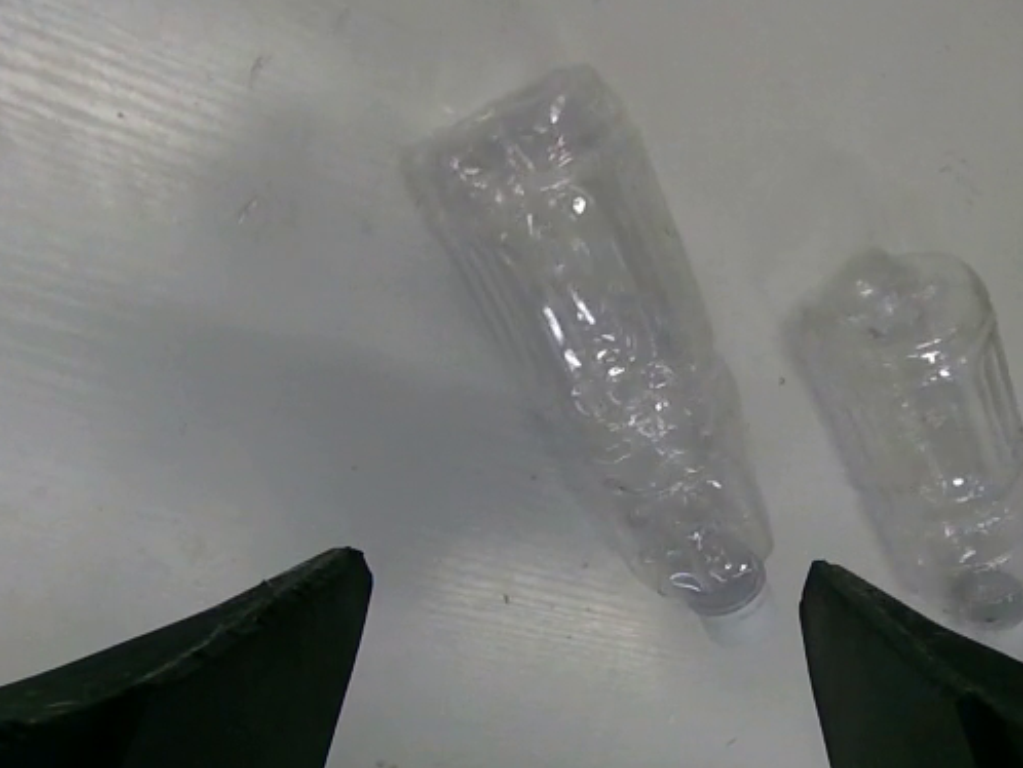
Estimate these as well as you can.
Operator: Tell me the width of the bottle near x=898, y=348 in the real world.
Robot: 7.8 cm wide.
